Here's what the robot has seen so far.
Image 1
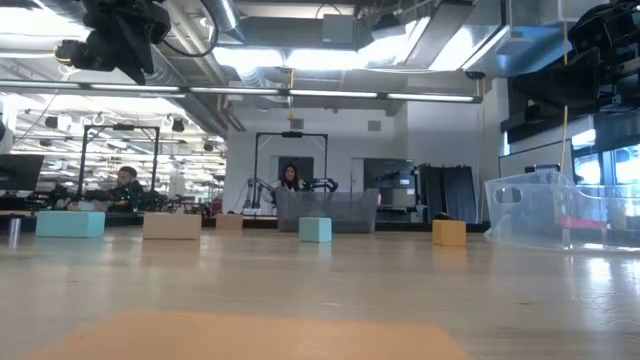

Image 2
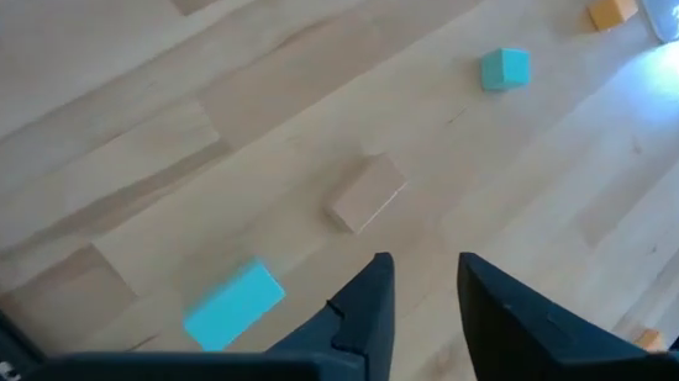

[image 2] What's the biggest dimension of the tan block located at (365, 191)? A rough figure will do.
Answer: 7cm
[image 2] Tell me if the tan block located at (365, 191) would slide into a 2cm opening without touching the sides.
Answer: no
